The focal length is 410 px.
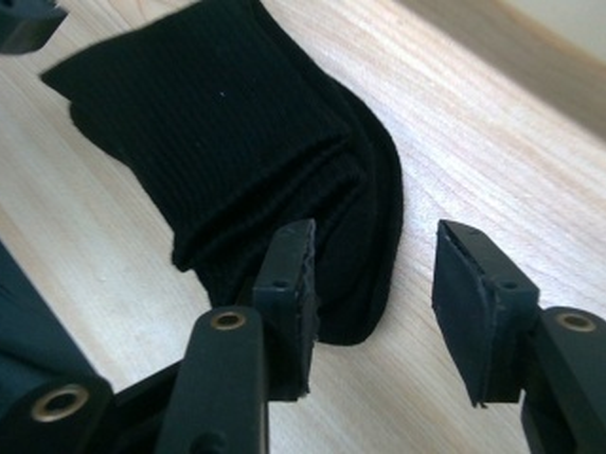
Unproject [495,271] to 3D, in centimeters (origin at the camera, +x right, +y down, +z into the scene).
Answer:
(3.5, 0.8, 7.1)

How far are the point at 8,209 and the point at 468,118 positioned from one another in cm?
21.1

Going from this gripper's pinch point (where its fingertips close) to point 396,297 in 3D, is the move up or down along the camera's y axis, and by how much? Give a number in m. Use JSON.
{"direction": "down", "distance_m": 0.019}

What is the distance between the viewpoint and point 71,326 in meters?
0.182

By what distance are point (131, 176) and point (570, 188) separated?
0.178 m

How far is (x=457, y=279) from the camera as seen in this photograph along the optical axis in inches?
3.27

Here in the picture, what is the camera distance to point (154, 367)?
6.60 inches

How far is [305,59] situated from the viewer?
163 millimetres

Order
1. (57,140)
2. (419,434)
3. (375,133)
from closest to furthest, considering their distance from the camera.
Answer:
(419,434)
(375,133)
(57,140)

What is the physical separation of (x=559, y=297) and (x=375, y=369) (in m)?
0.067

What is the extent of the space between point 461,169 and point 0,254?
0.878ft

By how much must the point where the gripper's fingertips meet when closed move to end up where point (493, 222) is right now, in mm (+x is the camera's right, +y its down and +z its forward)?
(49, -8, 31)

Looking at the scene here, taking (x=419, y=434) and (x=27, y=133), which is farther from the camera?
(x=27, y=133)

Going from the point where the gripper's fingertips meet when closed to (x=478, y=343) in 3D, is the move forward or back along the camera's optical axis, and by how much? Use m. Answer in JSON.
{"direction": "back", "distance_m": 0.039}

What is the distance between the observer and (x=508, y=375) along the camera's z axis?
69mm

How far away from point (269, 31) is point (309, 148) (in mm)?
58

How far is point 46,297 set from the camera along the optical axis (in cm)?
18.9

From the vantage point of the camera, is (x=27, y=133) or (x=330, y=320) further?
(x=27, y=133)

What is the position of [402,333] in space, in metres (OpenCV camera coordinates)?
(0.035, 0.038, 0.144)

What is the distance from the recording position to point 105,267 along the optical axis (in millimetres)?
184

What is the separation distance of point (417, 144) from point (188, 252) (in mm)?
97

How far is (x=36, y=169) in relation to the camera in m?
0.206

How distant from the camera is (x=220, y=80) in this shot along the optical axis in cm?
16.9

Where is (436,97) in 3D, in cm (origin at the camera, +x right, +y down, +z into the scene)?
(5.2, -5.1, 15.7)

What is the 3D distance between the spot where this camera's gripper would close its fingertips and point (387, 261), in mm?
37

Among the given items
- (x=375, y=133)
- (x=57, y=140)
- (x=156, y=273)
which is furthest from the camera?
(x=57, y=140)

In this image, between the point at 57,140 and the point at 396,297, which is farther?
the point at 57,140
